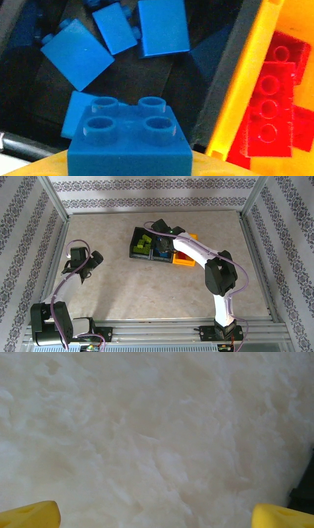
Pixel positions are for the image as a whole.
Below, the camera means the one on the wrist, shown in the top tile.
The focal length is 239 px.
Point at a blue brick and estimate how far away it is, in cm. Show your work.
Pixel: (130, 154)
Edge pixels: (67, 154), (191, 154)
Size in pixels = 191 − 67 = 124 px
Actual size ≈ 2.9 cm
Distance = focal length × actual size / size in pixels = 239 × 2.9 / 124 = 5.6 cm
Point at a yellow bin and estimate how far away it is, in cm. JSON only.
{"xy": [285, 14], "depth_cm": 18.0}
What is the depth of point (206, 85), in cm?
12.5
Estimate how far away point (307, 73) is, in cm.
20.7
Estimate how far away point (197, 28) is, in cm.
17.5
